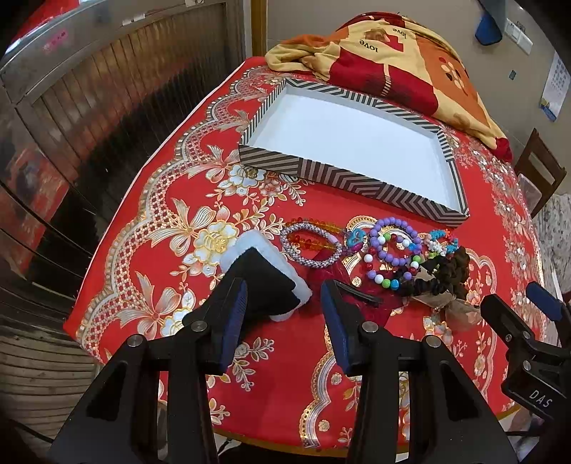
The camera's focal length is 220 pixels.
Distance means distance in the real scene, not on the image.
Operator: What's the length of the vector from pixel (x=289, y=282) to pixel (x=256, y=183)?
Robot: 15.1 centimetres
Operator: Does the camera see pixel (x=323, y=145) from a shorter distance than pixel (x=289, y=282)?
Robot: No
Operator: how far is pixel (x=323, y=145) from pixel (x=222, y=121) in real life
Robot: 17.4 centimetres
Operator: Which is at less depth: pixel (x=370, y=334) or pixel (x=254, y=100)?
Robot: Pixel (x=370, y=334)
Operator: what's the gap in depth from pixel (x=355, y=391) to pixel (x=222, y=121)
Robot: 16.3 centimetres
